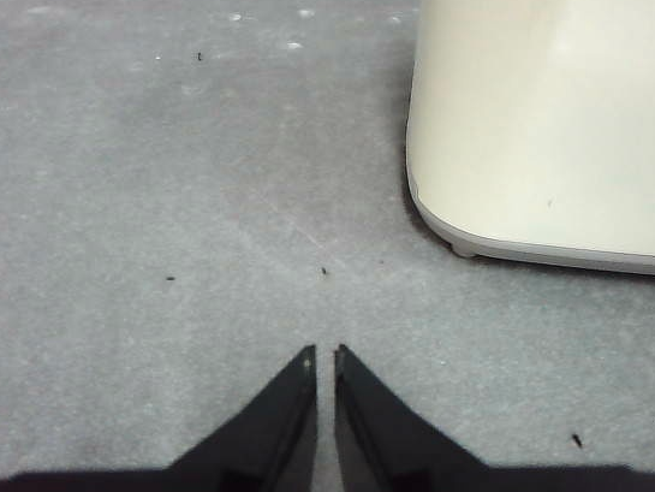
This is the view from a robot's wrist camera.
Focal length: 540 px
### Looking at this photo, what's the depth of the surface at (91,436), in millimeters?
200 mm

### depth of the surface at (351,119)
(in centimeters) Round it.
36 cm

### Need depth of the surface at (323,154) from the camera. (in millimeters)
329 mm

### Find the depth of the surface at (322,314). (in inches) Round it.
9 in

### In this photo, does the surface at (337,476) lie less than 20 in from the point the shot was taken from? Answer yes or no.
yes

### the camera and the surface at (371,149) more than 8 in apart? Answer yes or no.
yes

